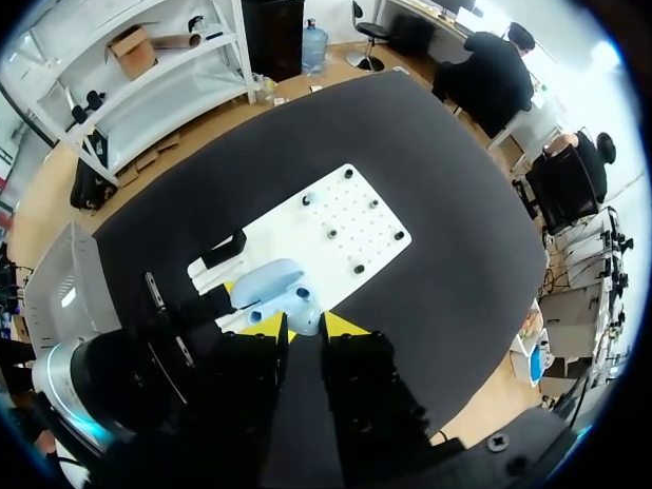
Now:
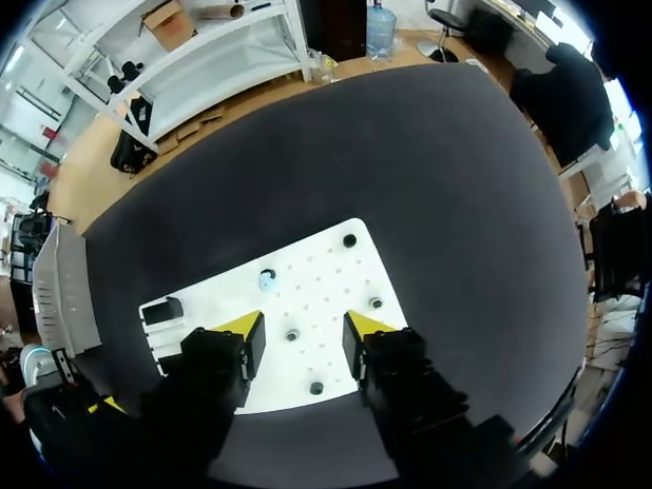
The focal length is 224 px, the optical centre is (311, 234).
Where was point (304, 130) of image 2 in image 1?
[301, 122]
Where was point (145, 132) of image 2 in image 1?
[104, 165]
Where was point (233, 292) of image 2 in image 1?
[282, 219]
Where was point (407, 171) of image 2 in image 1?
[368, 138]
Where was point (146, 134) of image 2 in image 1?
[106, 167]
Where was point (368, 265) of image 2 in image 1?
[362, 186]
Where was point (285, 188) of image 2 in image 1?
[300, 154]
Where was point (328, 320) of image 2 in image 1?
[350, 221]
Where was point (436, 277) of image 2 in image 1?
[402, 189]
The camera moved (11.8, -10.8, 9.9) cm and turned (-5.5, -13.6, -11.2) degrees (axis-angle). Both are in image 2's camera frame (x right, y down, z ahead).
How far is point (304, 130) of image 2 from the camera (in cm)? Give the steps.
In image 1: (301, 122)
Lens distortion: too large to triangulate
Estimated depth ≈ 23.9 cm
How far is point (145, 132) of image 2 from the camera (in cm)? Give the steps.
In image 1: (104, 165)
Lens distortion: too large to triangulate
Estimated depth ≈ 109.0 cm
